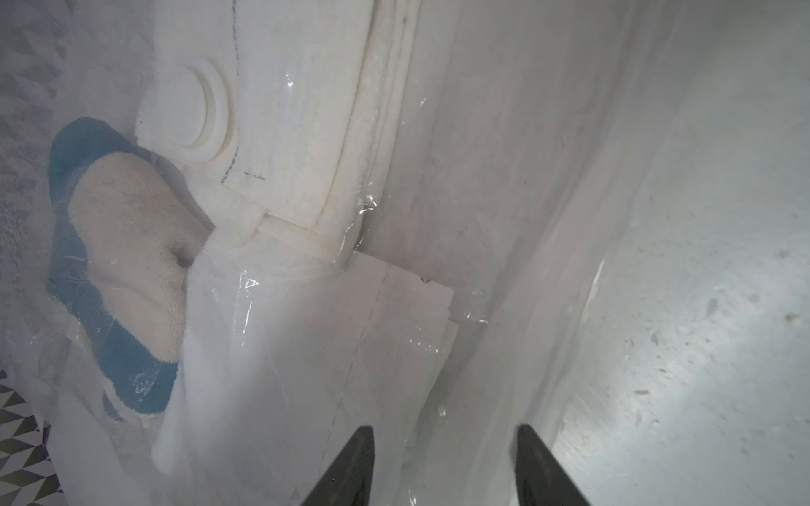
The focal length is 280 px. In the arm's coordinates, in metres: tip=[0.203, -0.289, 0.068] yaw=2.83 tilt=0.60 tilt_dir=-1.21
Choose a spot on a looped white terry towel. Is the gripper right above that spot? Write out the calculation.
Looped white terry towel: pixel (310, 60)
Where the gripper would land: (464, 370)
Gap right in the image ≈ -0.056 m
Gap up in the image ≈ 0.133 m
Image right, in the arm's axes = (cos(yaw), sin(yaw)) = (cos(2.83), sin(2.83)) = (-0.952, 0.307)
Image up, in the arm's axes = (-sin(yaw), cos(yaw)) = (-0.307, -0.952)
Move = gap right × image right + gap up × image up = -0.056 × (-0.952, 0.307) + 0.133 × (-0.307, -0.952) = (0.012, -0.144) m
Target = tip + move = (0.203, -0.289) + (0.012, -0.144) = (0.215, -0.433) m
Distance to move = √(0.012² + (-0.144)²) = 0.144 m
Lined up (within 0.02 m)? 0.144 ≥ 0.02, so no
